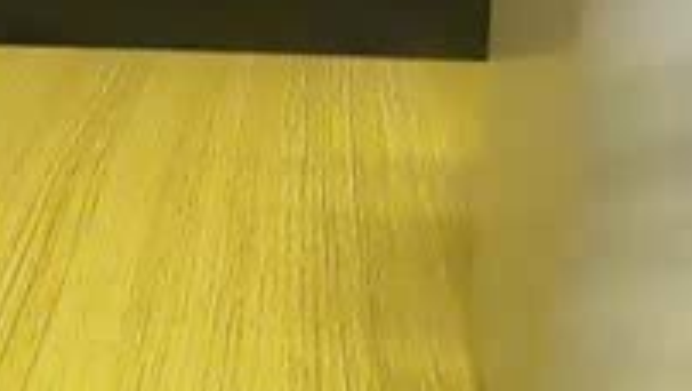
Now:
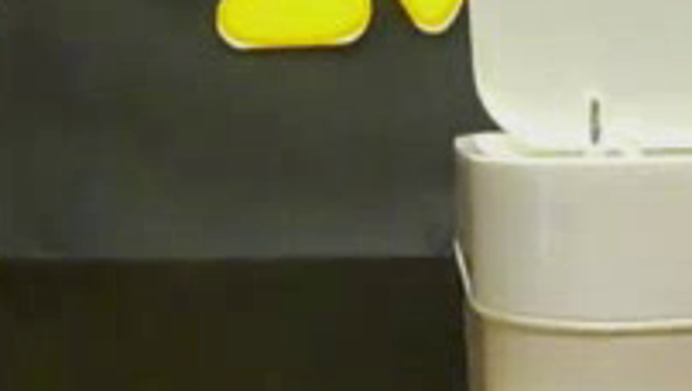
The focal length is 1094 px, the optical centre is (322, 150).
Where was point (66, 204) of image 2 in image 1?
out of view
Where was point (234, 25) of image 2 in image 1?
out of view
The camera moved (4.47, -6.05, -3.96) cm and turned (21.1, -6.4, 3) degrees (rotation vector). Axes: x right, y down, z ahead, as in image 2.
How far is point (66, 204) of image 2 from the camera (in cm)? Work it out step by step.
Same point in image 1: out of view, so can't triangulate
Depth by eye ~ 76.0 cm
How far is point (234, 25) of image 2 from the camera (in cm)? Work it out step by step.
Same point in image 1: out of view, so can't triangulate
Depth by eye ~ 76.7 cm
